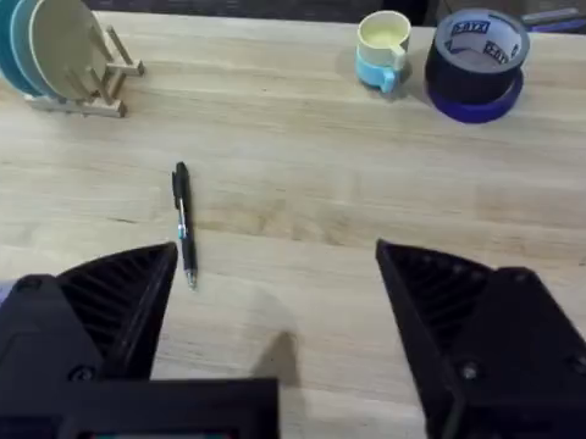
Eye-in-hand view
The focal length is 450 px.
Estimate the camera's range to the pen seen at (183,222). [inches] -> About 18.1 inches.
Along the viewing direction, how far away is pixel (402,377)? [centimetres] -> It's roughly 39.5 centimetres from the lens.
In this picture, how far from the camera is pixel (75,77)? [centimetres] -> Roughly 50.0 centimetres.
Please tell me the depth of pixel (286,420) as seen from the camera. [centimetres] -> 38.3 centimetres from the camera.
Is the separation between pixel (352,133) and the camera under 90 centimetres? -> Yes.
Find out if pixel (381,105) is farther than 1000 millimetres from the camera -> No.
